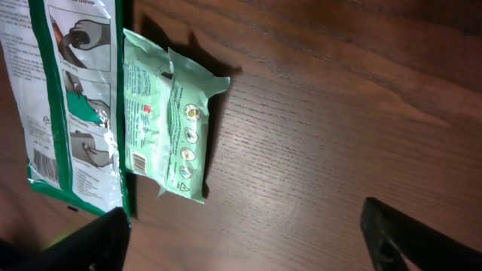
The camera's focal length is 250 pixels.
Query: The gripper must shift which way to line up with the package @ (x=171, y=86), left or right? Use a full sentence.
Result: With respect to the fingers, the package @ (x=171, y=86) is located on the left.
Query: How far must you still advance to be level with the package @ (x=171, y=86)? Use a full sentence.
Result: Along where the gripper points, the separation between its tips and the package @ (x=171, y=86) is 87 millimeters.
